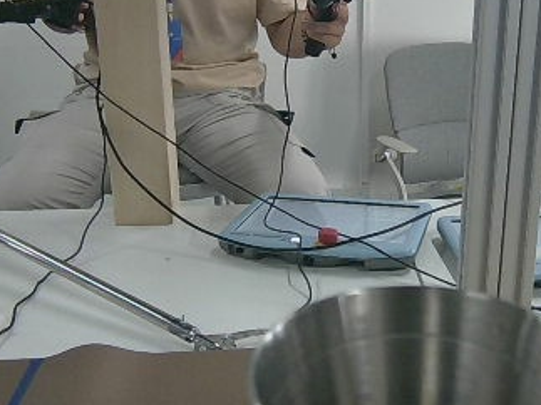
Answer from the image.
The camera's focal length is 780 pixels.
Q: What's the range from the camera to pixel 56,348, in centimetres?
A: 93.0 cm
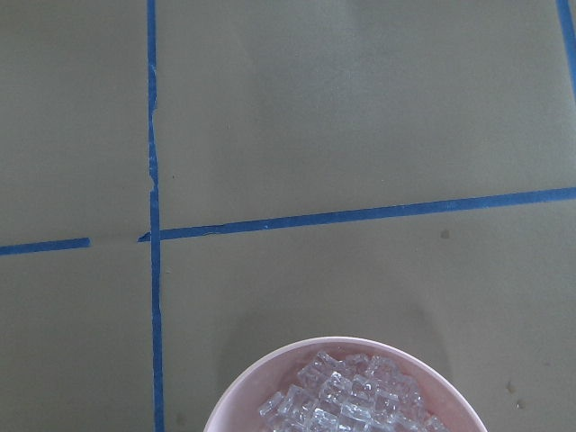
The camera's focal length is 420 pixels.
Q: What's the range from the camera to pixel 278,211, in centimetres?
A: 40.1 cm
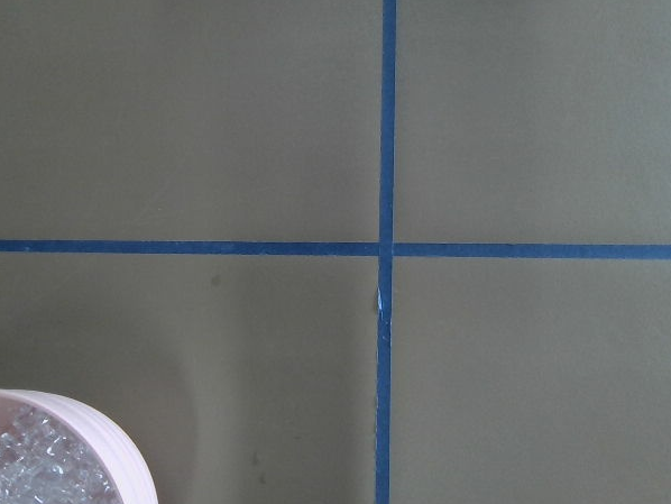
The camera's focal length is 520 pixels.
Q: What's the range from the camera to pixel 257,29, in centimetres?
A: 41.1 cm
